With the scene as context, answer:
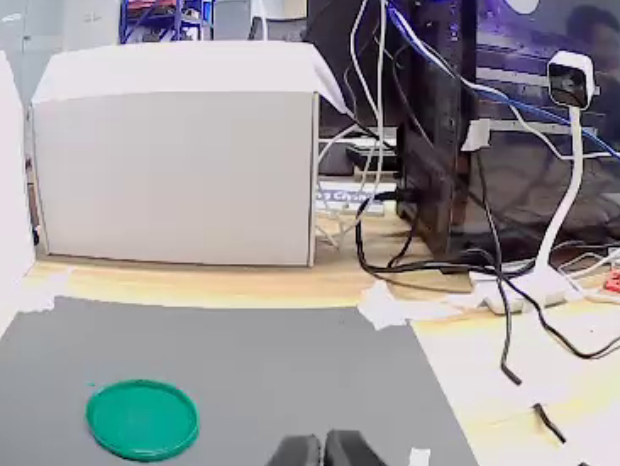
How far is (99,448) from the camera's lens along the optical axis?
0.247 m

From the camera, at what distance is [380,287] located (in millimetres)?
493

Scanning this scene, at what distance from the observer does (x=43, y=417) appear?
0.843 ft

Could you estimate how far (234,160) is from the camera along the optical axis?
48.8cm

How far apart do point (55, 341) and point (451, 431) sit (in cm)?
33.4

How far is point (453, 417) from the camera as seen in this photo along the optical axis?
0.299m

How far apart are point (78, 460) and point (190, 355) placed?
163mm

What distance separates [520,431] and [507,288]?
0.672 ft

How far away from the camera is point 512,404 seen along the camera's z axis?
30.1cm

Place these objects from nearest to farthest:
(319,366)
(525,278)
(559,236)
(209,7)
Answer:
(319,366)
(525,278)
(559,236)
(209,7)

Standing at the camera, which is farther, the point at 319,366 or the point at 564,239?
the point at 564,239

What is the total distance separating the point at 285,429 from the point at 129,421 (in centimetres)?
11.0

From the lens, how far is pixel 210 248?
52.5 centimetres

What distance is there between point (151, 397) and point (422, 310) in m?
0.265

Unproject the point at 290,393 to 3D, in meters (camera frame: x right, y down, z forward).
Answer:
(-0.014, 0.120, 0.332)

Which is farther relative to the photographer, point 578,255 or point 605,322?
point 578,255

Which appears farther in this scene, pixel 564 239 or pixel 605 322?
pixel 564 239

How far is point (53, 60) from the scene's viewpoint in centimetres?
47.6

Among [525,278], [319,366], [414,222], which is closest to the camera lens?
[319,366]

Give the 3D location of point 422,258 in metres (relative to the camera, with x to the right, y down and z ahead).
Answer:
(0.132, 0.031, 0.557)

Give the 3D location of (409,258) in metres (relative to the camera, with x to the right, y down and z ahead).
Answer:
(0.115, 0.031, 0.556)

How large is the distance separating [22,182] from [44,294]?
0.138 metres

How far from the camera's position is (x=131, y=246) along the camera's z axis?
20.42 inches
